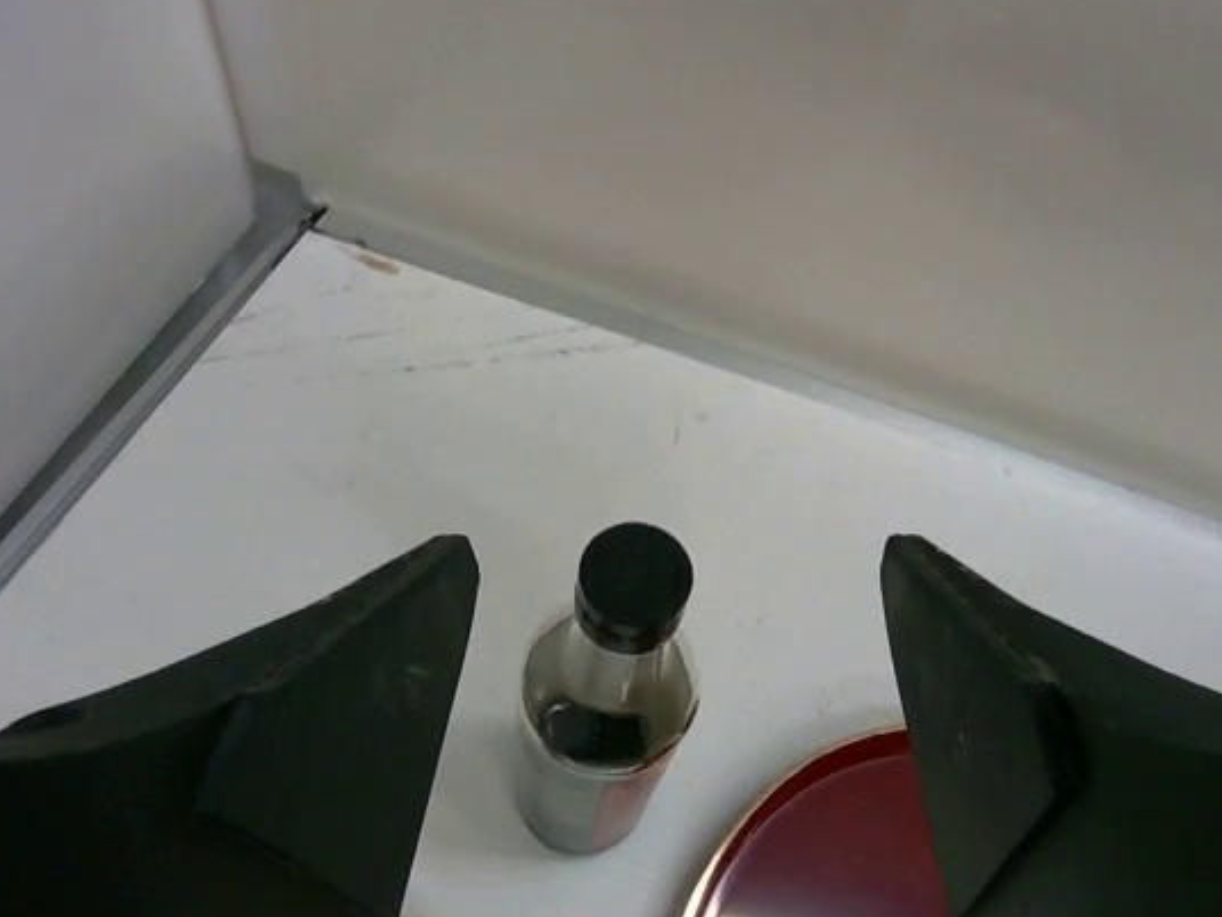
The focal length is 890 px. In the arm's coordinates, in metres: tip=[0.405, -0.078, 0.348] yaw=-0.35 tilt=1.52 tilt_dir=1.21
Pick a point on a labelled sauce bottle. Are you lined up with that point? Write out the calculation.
Labelled sauce bottle: pixel (607, 708)
Spot straight below the gripper: (537, 912)
Offset right in the image ~ 0.006 m
Offset up in the image ~ 0.030 m
Image right, in the arm's axes = (cos(yaw), sin(yaw)) = (cos(-0.35), sin(-0.35)) = (0.939, -0.343)
Image up, in the arm's axes = (-sin(yaw), cos(yaw)) = (0.343, 0.939)
Move = offset right * image right + offset up * image up = 0.006 * (0.939, -0.343) + 0.030 * (0.343, 0.939) = (0.016, 0.026) m
Goal = tip + move = (0.405, -0.078) + (0.016, 0.026) = (0.421, -0.052) m
Distance to move = sqrt(0.016**2 + 0.026**2) = 0.031 m
Lined up (within 0.02 m)? 0.031 >= 0.02, so no
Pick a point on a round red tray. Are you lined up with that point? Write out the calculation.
Round red tray: pixel (819, 899)
Spot straight below the gripper: (537, 912)
Offset right in the image ~ 0.135 m
Offset up in the image ~ 0.009 m
Image right, in the arm's axes = (cos(yaw), sin(yaw)) = (cos(-0.35), sin(-0.35)) = (0.939, -0.343)
Image up, in the arm's axes = (-sin(yaw), cos(yaw)) = (0.343, 0.939)
Move = offset right * image right + offset up * image up = 0.135 * (0.939, -0.343) + 0.009 * (0.343, 0.939) = (0.130, -0.038) m
Goal = tip + move = (0.405, -0.078) + (0.130, -0.038) = (0.535, -0.116) m
Distance to move = sqrt(0.130**2 + (-0.038)**2) = 0.135 m
Lined up (within 0.02 m)? 0.135 >= 0.02, so no
